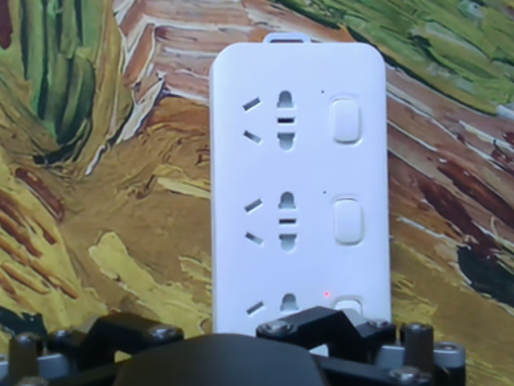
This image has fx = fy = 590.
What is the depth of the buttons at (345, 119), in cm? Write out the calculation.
Physical span: about 1.9 cm
Edges: (345, 97), (345, 143)
Span in the image = 143 - 97 = 46 px
Depth = focal length * physical span / span in the image = 590 * 1.9 / 46 = 24.4 cm
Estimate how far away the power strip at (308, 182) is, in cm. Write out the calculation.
Physical span: about 7.3 cm
Edges: (211, 184), (387, 181)
Span in the image = sqrt((387 - 211)^2 + (184 - 181)^2) = 176 px
Depth = focal length * physical span / span in the image = 590 * 7.3 / 176 = 24.5 cm
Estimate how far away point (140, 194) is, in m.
0.266
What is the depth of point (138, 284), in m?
0.265
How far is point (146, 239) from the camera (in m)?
0.266
